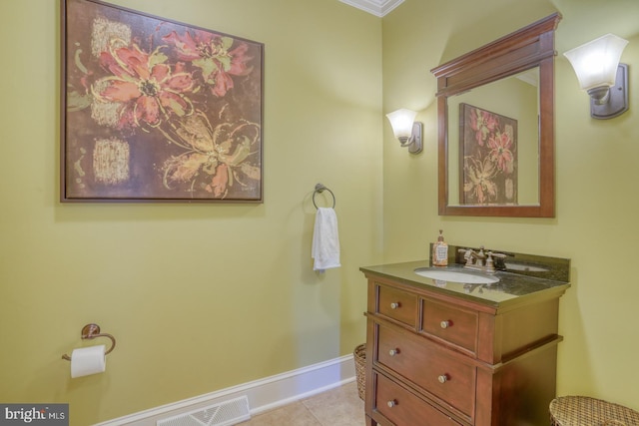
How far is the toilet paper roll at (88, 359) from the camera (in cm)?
146.7
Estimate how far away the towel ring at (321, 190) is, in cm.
218.4
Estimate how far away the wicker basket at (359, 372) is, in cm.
207.0
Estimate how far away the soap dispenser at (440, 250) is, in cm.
184.5
